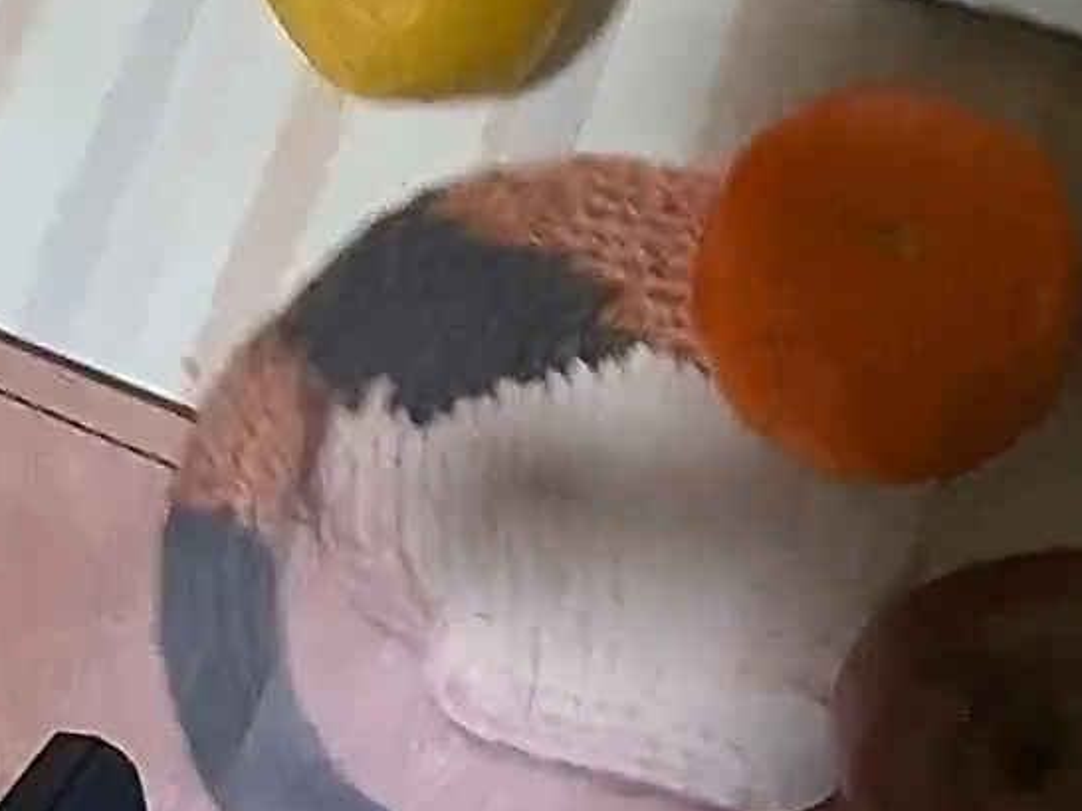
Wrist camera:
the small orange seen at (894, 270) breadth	6 cm
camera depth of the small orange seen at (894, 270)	17 cm
